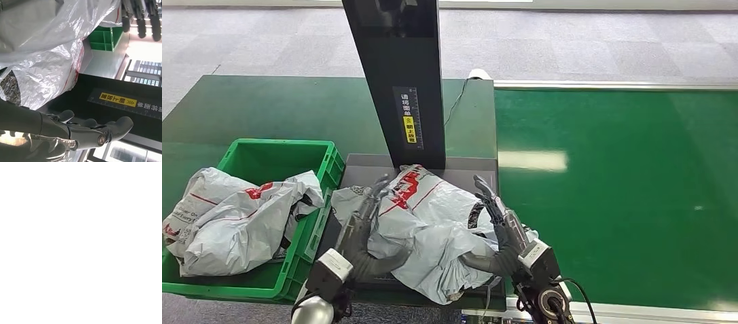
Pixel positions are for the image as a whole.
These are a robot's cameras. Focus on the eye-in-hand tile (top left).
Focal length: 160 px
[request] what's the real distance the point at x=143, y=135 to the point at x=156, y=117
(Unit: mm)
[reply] 51 mm
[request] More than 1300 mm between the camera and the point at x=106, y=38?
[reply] no
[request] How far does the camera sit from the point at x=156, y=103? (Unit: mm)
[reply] 347 mm
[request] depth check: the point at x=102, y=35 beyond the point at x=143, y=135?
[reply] yes
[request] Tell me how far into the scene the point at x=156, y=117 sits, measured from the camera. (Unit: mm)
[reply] 324 mm
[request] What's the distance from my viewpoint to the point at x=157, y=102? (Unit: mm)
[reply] 350 mm
